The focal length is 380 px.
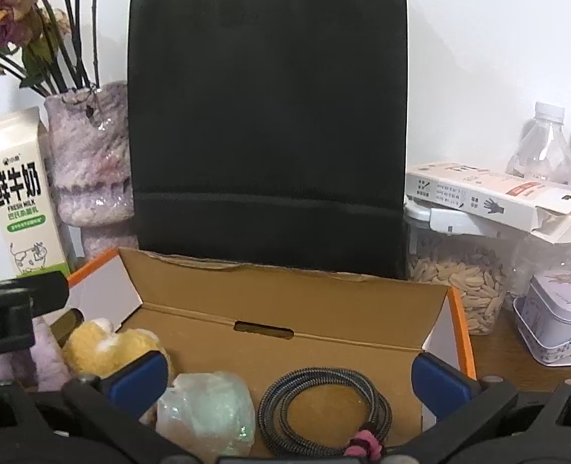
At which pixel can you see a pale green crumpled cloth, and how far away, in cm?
[207, 412], 19.4 cm

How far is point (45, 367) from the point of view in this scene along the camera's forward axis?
19.8 cm

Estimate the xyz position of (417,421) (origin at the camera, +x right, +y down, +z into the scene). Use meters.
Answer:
(0.096, 0.136, 0.235)

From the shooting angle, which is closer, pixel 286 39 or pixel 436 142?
pixel 286 39

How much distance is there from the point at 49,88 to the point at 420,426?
0.465 m

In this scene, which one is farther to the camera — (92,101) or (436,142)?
(436,142)

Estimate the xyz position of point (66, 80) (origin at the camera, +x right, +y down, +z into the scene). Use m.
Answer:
(-0.233, -0.167, 0.329)

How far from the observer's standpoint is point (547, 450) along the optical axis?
0.153 feet

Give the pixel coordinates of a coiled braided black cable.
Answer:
(325,412)

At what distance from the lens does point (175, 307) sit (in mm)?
370

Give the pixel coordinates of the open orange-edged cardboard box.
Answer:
(290, 306)

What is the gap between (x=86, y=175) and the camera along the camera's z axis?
33.9 cm

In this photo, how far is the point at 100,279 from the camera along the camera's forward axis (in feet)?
1.097

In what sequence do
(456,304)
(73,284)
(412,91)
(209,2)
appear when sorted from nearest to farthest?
1. (456,304)
2. (209,2)
3. (73,284)
4. (412,91)

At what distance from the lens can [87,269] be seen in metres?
0.321

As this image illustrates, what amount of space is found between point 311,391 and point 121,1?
498mm

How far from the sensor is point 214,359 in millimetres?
310

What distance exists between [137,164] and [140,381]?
0.278 meters

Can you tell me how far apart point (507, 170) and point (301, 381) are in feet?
0.998

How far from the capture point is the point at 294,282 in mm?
314
